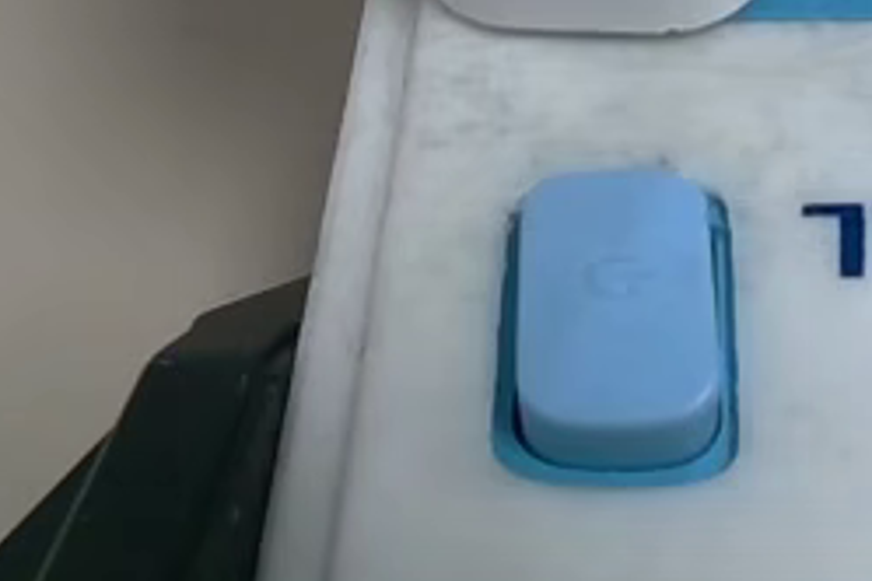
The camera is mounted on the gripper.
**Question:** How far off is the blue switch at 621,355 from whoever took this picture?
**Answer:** 7.2cm

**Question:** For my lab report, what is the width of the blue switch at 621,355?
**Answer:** 1.1cm

